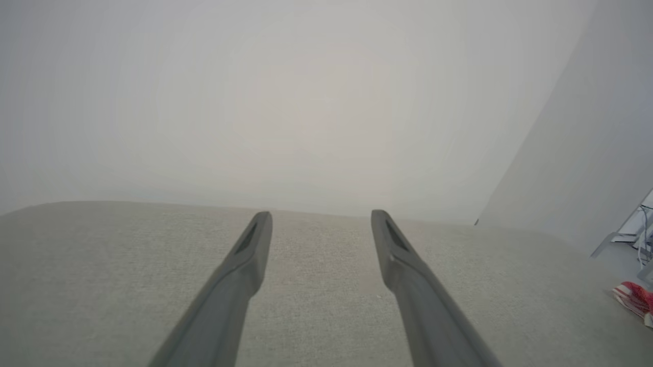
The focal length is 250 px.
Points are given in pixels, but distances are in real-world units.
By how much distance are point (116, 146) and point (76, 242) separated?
23.3 cm

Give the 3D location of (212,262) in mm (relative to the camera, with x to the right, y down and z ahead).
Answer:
(-115, 90, 256)

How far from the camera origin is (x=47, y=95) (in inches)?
14.37

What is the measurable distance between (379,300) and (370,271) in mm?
38

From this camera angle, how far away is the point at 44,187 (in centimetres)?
42.0

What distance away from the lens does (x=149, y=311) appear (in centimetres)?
20.2

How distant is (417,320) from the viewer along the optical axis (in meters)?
0.07

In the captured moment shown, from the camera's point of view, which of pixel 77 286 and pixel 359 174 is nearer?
pixel 77 286

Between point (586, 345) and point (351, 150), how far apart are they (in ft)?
1.45

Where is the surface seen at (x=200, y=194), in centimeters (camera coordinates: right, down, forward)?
(-24.9, 4.0, 50.1)

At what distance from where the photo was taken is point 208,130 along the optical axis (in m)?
0.46

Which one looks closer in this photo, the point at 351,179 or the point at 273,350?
the point at 273,350

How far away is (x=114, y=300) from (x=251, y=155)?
1.073 feet

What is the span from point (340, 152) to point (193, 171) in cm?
29.5

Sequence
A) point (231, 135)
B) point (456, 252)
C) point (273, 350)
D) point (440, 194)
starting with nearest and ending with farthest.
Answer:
1. point (273, 350)
2. point (456, 252)
3. point (231, 135)
4. point (440, 194)

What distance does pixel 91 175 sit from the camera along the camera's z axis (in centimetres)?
43.4

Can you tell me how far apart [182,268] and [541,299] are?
402 mm

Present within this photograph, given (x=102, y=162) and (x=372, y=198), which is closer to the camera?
(x=102, y=162)

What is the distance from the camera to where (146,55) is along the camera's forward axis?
37.8 centimetres

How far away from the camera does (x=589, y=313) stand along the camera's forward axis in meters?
0.28

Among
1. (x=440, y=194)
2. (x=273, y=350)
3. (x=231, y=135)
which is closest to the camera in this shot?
(x=273, y=350)

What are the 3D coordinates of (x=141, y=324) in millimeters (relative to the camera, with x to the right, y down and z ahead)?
(-145, 119, 192)

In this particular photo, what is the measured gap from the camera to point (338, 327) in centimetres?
21.3
